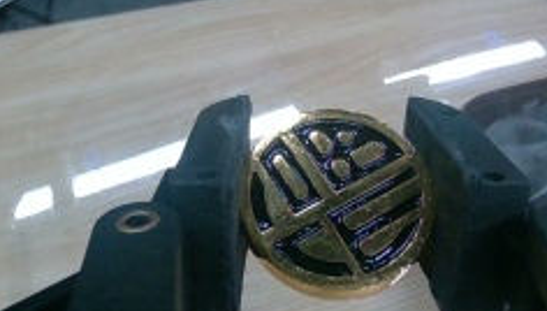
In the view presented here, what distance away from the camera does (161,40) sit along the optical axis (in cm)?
39.1

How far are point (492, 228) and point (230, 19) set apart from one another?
1.182 ft

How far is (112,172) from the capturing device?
306 mm

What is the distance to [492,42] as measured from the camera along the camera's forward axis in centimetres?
39.6

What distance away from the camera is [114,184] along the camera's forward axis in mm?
300

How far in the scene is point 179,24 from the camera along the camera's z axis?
15.92 inches

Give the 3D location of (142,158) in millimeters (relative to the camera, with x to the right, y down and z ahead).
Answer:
(-81, 2, 313)

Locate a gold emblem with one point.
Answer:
(334,198)

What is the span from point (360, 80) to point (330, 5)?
0.318 feet

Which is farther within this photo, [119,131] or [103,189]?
[119,131]

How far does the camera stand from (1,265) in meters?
0.27

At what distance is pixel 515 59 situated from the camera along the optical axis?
383 millimetres

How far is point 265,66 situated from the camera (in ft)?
1.22

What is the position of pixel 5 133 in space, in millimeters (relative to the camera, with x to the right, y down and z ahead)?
(-172, -14, 325)

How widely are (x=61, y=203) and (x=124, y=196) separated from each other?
35 millimetres

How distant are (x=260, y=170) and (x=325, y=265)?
0.02m

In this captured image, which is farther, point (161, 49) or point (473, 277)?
point (161, 49)

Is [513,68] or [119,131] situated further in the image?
[513,68]
